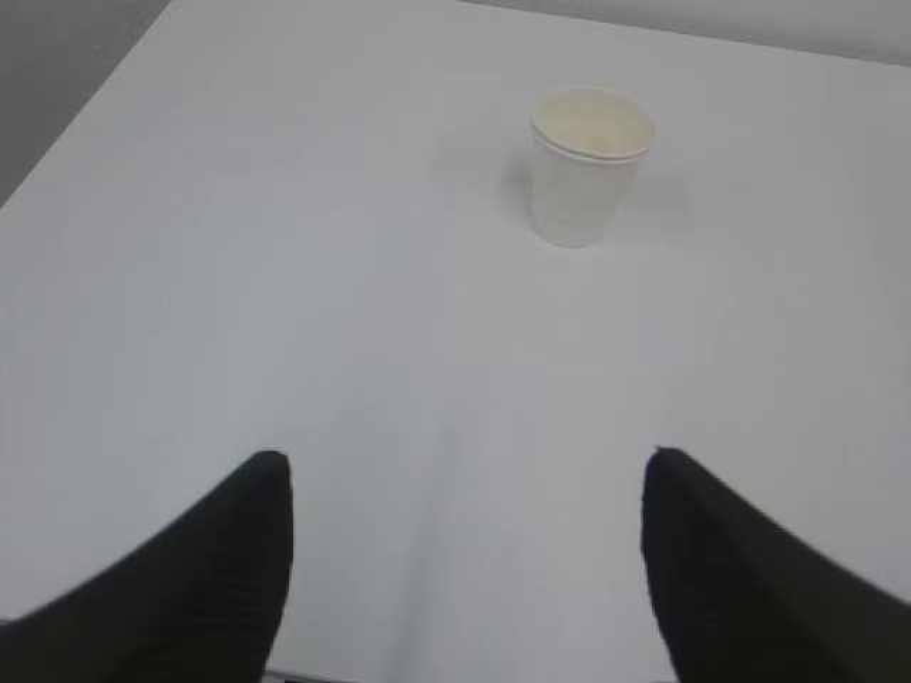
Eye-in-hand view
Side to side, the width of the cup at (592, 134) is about 6.6cm.
